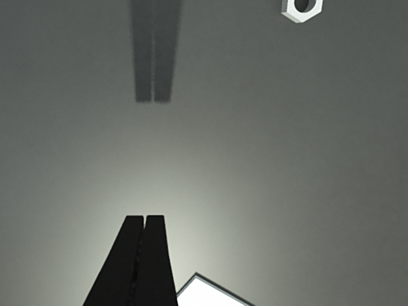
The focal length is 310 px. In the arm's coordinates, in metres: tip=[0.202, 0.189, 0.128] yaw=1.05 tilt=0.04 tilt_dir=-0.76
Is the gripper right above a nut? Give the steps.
Nut: pixel (311, 7)
Going straight down, the gripper lands at: (151, 180)
Gap right in the picture: about 0.064 m
Gap up in the picture: about 0.076 m
Picture right, in the arm's axes = (cos(yaw), sin(yaw)) = (cos(1.05), sin(1.05)) = (0.498, 0.867)
Picture up, in the arm's axes = (-sin(yaw), cos(yaw)) = (-0.867, 0.498)
Move = gap right * picture right + gap up * picture up = 0.064 * (0.498, 0.867) + 0.076 * (-0.867, 0.498) = (-0.034, 0.093) m
Target = tip + move = (0.202, 0.189) + (-0.034, 0.093) = (0.168, 0.282) m
Distance to move = sqrt((-0.034)^2 + 0.093^2) = 0.099 m
Lined up (within 0.02 m)? 0.099 >= 0.02, so no
